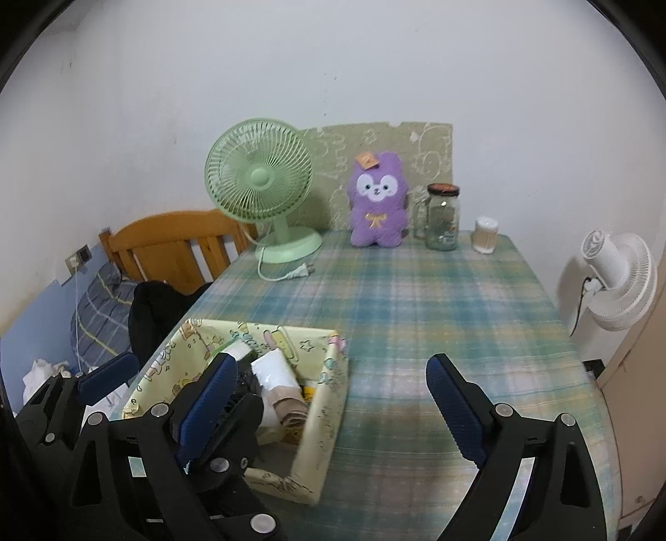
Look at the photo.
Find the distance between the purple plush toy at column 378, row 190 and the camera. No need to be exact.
53 cm.
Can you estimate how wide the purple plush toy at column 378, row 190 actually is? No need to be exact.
Around 13 cm across.
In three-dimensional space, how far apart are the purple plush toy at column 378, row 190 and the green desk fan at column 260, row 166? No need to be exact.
roughly 26 cm
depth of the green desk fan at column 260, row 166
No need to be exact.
Approximately 43 cm.
